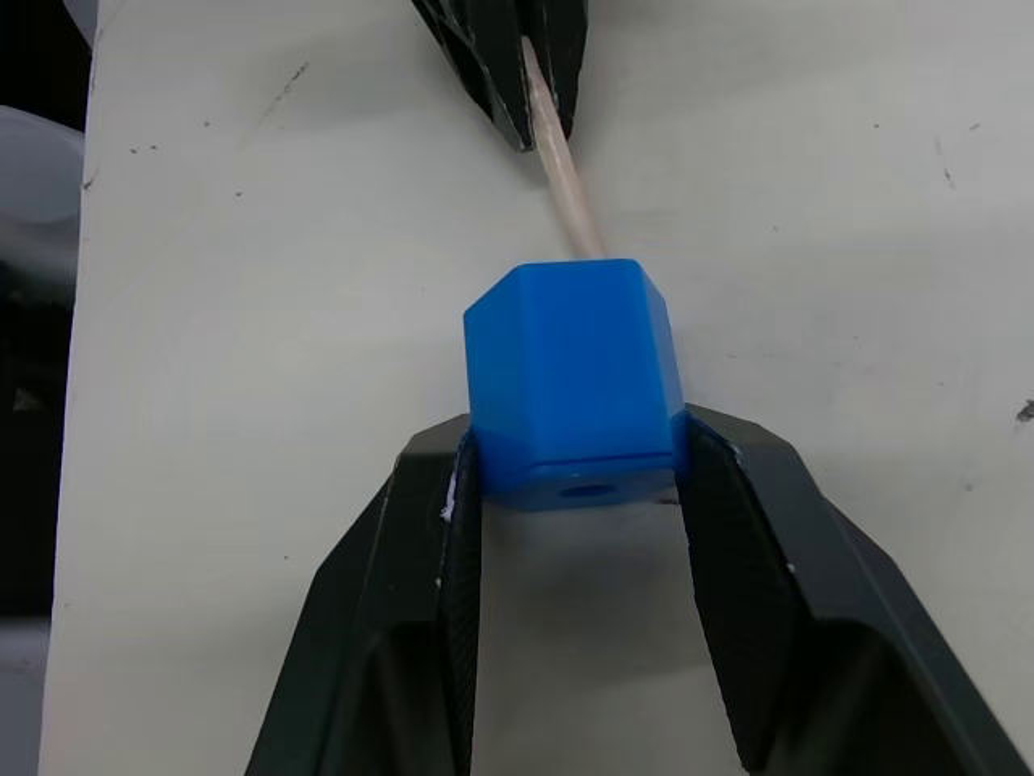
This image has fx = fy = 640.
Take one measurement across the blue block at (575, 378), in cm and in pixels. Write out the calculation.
Actual size ≈ 3.5 cm
Endpoints: (565, 262), (586, 506)
Apparent size = √((586 − 565)² + (506 − 262)²) = 245 px
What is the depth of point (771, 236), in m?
0.116
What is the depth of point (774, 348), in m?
0.108
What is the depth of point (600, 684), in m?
0.089
